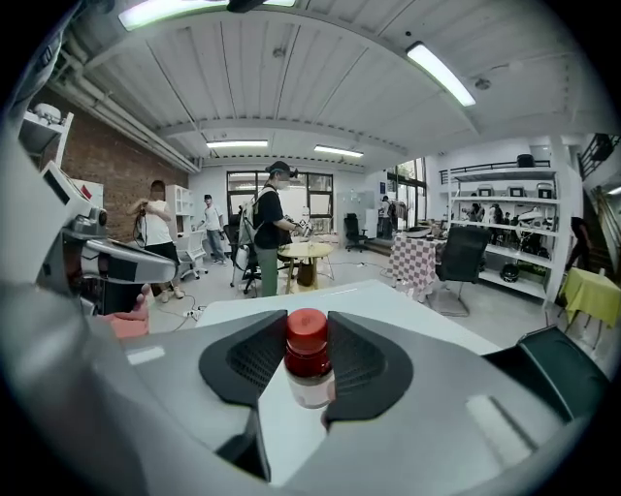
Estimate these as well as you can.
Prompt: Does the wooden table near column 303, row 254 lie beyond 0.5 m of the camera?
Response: yep

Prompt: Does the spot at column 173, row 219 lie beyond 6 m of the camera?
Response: nope

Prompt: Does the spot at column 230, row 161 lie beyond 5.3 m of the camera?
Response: nope

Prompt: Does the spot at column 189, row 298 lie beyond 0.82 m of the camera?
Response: yep

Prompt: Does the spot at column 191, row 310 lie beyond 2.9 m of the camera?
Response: nope

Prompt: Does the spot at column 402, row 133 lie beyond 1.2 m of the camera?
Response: yep

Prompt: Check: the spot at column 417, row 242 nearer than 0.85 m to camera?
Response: nope

